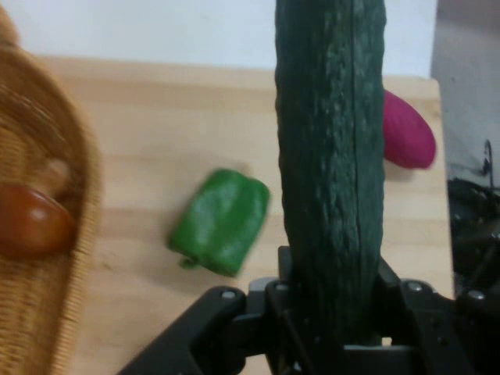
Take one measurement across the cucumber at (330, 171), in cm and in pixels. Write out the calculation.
Real size ≈ 3.0 cm
Edge pixels: (280, 171), (383, 171)
Size in pixels = 383 - 280 = 103 px
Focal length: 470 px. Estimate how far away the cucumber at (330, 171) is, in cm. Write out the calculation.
Distance = focal length × real size / size in pixels = 470 × 3.0 / 103 = 13.7 cm
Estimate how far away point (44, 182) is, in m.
0.366
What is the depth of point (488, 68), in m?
1.407
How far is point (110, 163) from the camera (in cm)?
41.2
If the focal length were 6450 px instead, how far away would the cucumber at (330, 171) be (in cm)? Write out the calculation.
Distance = focal length × real size / size in pixels = 6450 × 3.0 / 103 = 187.9 cm
